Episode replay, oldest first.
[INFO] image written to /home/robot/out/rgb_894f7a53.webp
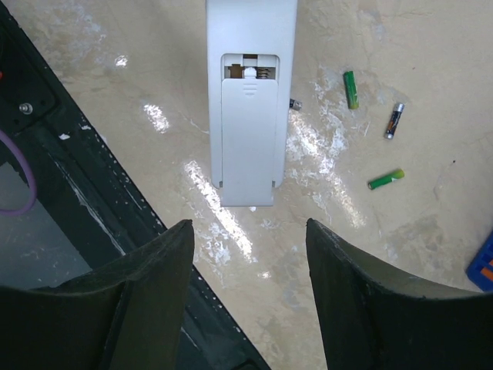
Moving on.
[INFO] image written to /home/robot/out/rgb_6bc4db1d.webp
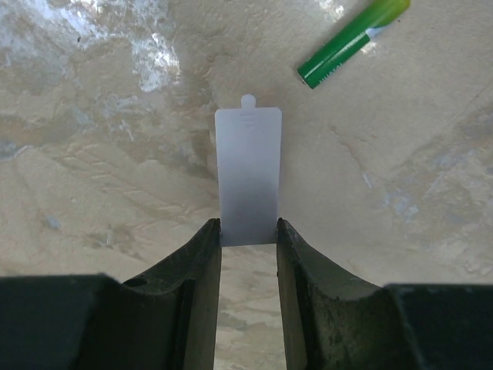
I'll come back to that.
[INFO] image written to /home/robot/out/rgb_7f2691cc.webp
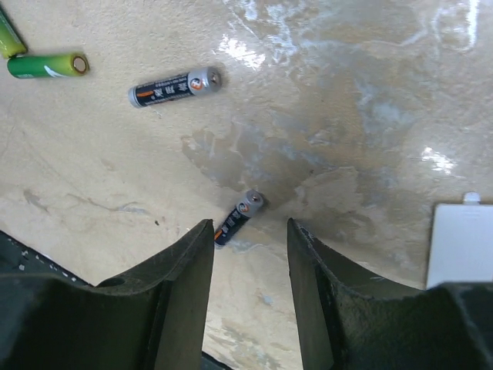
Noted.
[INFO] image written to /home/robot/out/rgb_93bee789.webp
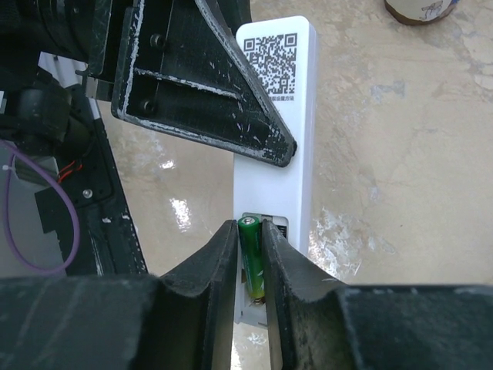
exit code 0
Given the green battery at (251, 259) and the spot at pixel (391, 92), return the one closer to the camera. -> green battery at (251, 259)
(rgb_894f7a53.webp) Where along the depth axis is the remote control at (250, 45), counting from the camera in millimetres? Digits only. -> 119
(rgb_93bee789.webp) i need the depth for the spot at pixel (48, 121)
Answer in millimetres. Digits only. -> 348
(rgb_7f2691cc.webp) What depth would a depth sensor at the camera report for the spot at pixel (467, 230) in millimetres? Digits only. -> 120
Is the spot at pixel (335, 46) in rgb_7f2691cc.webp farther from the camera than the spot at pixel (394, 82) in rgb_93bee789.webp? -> no
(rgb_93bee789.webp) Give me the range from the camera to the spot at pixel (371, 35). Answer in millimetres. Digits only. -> 489
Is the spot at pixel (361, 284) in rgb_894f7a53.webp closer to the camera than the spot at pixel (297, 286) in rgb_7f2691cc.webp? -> yes
